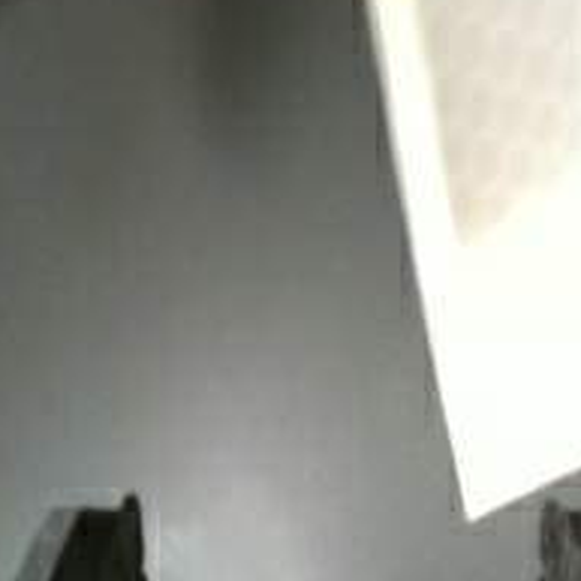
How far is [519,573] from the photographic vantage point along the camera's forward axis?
12.2 cm

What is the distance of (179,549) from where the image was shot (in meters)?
0.135

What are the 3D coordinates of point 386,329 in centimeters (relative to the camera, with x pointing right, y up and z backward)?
(2.3, -0.5, -11.2)

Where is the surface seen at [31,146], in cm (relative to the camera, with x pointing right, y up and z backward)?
(-6.0, 1.9, -11.3)

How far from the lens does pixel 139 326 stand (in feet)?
0.393

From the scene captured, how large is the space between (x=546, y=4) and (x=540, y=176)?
0.064 feet

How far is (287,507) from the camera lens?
12.7 cm

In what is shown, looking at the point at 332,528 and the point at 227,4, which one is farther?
the point at 332,528

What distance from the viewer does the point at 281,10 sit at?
3.88 inches

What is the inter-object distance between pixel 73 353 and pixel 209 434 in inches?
1.43

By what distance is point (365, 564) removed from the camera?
0.128 metres

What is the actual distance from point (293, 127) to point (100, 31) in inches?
1.69

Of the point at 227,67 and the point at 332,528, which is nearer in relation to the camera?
the point at 227,67

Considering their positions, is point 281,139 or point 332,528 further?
point 332,528

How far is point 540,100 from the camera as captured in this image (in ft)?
0.311

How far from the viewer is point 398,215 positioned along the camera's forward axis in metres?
0.105

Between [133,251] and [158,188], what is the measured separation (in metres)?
0.011

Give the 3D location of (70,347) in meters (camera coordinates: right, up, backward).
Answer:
(-0.056, -0.008, -0.124)

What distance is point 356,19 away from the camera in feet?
0.318
